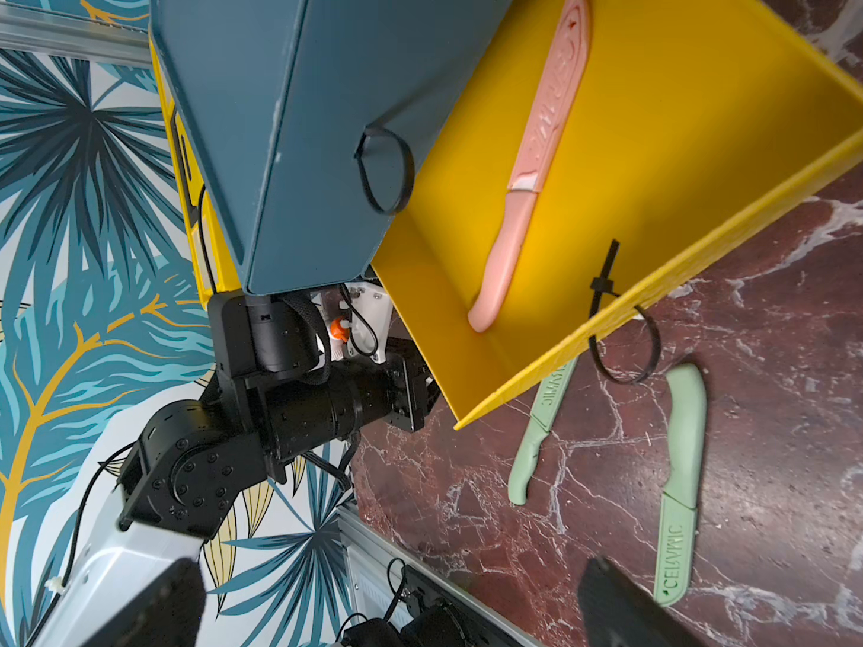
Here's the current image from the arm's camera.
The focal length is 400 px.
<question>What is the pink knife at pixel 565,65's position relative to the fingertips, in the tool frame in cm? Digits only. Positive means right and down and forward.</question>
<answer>[8.3, -11.6, 16.6]</answer>
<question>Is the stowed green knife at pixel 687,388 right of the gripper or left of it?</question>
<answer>right</answer>
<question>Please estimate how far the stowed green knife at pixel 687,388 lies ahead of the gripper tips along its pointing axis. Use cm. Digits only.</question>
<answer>14.6</answer>
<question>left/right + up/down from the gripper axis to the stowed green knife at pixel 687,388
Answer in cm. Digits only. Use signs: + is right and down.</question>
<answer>[18.1, 4.1]</answer>
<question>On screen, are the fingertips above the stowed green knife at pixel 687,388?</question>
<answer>no</answer>
